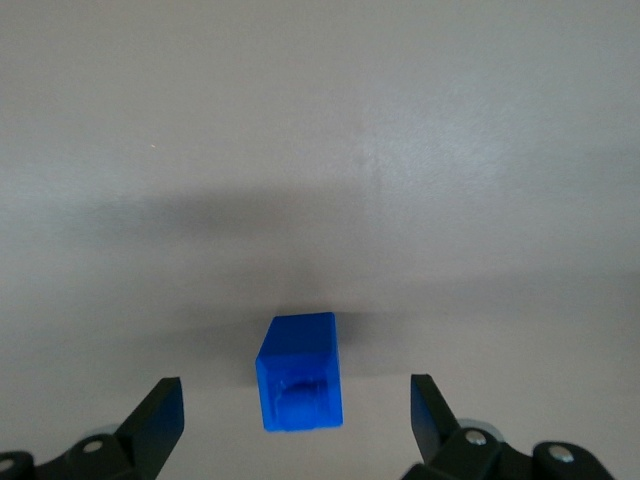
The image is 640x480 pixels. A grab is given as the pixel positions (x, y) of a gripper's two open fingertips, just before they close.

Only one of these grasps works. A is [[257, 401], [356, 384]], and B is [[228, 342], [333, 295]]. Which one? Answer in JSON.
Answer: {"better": "A", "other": "slips"}

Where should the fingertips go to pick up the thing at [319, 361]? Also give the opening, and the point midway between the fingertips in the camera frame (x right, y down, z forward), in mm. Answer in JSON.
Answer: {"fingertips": [[249, 375], [357, 364]], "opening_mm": 70, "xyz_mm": [-14, 83, 247]}

